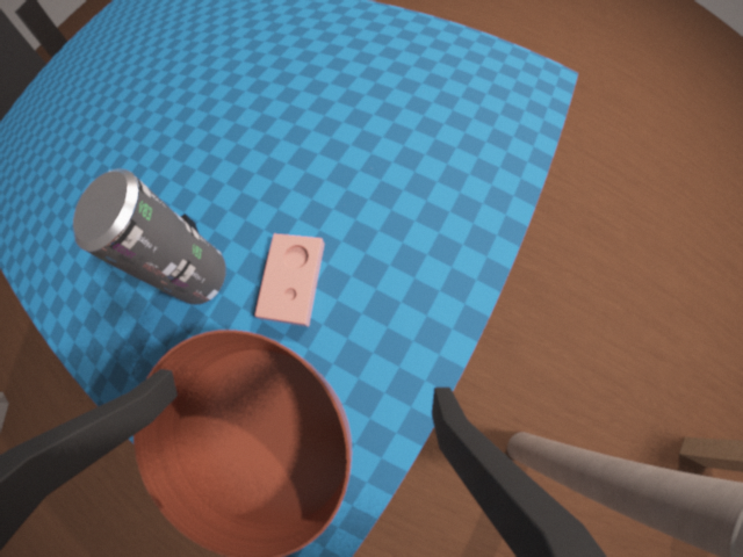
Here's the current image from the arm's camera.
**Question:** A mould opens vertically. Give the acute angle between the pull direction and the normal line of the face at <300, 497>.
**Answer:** 0 deg.

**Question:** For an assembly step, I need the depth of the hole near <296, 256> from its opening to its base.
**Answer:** 0.2 in.

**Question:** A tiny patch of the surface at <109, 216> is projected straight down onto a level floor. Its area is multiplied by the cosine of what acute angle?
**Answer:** 0 deg.

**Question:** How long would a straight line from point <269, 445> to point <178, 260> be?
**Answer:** 5.7 in.

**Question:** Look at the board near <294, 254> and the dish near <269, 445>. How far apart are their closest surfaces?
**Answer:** 0.8 in.

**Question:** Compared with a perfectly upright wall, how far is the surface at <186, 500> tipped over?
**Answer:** 6 deg.

